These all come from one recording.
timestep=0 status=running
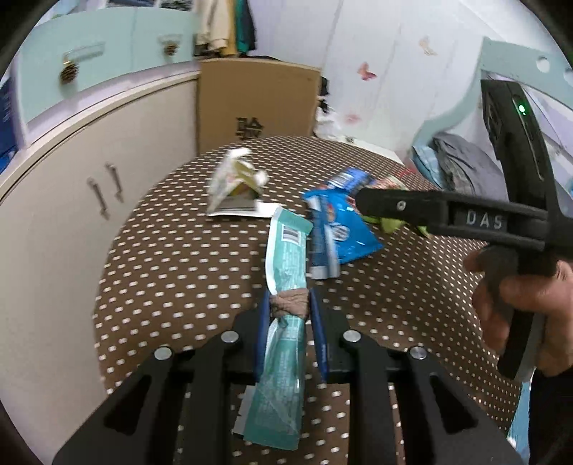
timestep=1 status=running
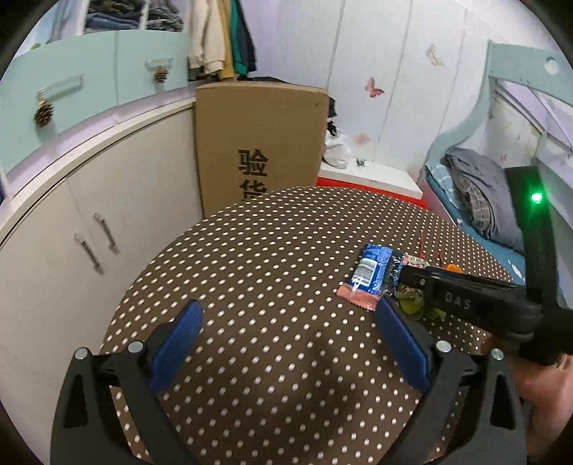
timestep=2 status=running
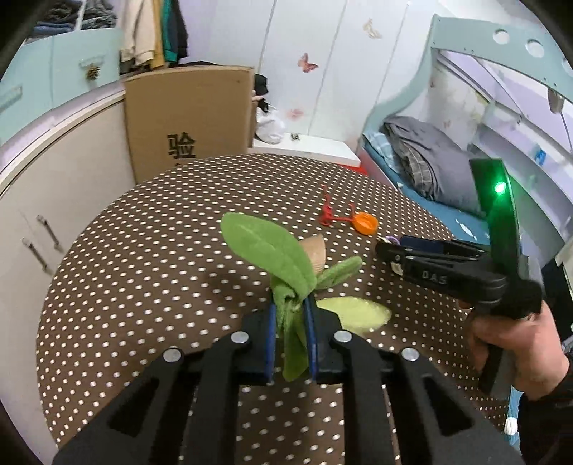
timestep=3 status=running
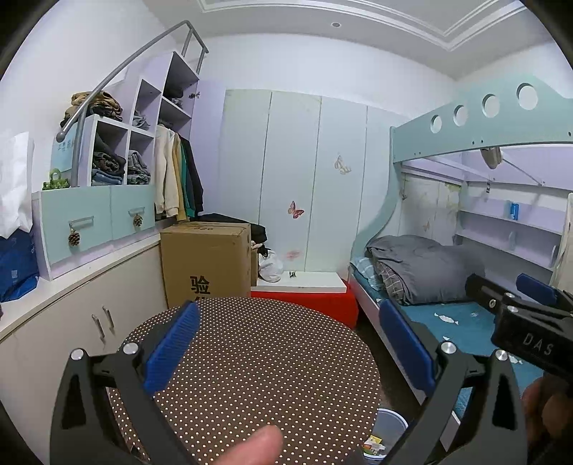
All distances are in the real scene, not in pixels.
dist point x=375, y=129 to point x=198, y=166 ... 145 cm
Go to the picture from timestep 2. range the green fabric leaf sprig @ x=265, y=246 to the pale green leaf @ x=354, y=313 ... 8 cm
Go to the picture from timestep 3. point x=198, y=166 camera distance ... 152 cm
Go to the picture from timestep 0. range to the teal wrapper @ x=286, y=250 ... 14 cm
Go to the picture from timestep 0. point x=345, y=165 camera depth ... 34 cm
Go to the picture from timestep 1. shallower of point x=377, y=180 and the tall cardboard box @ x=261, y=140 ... the tall cardboard box @ x=261, y=140
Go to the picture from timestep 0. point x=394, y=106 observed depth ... 116 cm
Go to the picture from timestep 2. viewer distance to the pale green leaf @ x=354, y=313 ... 14 cm
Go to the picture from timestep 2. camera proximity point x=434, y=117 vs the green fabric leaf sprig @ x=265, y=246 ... the green fabric leaf sprig @ x=265, y=246
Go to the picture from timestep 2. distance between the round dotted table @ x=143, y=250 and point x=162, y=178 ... 13 cm
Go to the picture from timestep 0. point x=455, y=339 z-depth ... 15 cm
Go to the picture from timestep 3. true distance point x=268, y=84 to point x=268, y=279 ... 156 cm
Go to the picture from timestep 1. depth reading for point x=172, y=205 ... 67 cm
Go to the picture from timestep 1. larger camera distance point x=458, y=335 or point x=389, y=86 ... point x=389, y=86
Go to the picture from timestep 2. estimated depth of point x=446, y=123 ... 127 cm
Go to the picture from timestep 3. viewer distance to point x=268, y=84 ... 148 cm
